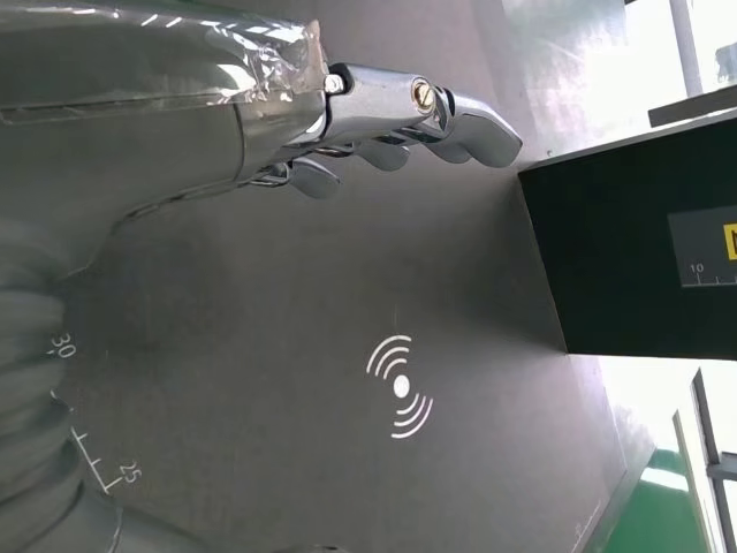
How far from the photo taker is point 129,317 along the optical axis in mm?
169

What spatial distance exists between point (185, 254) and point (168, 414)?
5.7 cm

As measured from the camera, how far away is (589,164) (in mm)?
313

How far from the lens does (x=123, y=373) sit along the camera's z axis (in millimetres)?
166

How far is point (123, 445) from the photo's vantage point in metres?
0.16

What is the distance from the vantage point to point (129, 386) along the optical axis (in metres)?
0.17

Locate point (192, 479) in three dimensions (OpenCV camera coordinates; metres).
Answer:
(-0.063, 0.073, 0.180)

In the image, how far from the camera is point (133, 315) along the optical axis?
17.0 centimetres

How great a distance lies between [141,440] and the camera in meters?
0.17

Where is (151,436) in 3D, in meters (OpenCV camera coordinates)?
(-0.073, 0.054, 0.171)

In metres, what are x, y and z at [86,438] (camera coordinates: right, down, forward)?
(-0.087, 0.050, 0.157)

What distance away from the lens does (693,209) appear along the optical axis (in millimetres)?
275

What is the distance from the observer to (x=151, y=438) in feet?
0.56
